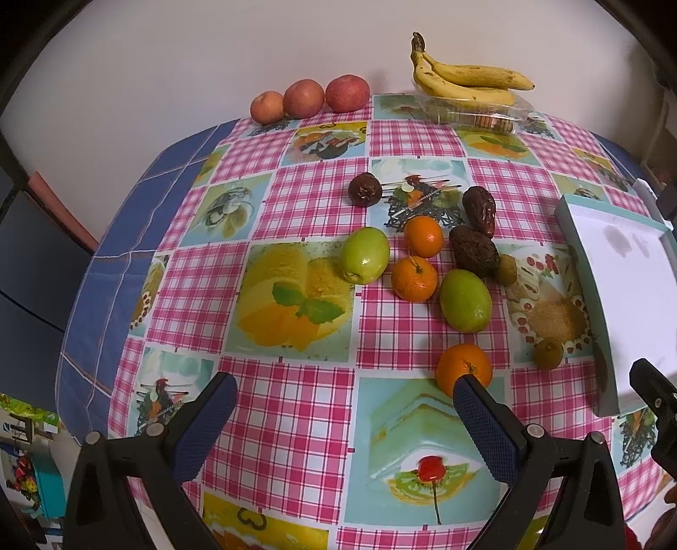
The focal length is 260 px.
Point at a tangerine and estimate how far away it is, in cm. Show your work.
Position in the image: (414, 276)
Endpoints: (391, 279), (437, 279)
Size in the image = 437 - 391 = 46 px
Actual size ~ 3.4 cm
Distance = focal length * actual size / size in the image = 260 * 3.4 / 46 = 19.2 cm
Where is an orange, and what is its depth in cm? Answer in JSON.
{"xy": [424, 237], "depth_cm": 19.2}
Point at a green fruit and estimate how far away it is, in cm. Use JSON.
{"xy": [464, 295], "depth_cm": 16.2}
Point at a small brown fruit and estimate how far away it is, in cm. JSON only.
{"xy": [549, 352], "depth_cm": 14.3}
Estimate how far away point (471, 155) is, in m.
0.26
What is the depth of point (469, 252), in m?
0.18
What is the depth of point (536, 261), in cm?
19.4
